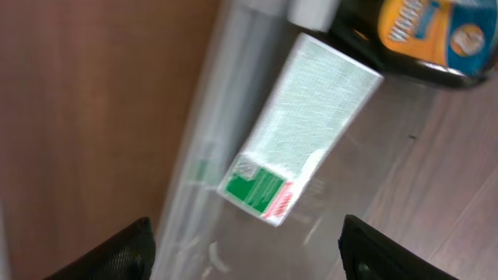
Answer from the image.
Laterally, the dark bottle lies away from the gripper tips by 9.0 cm right.
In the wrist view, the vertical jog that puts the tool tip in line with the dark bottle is 6.2 cm up.
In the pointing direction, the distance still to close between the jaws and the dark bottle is 6.7 cm.
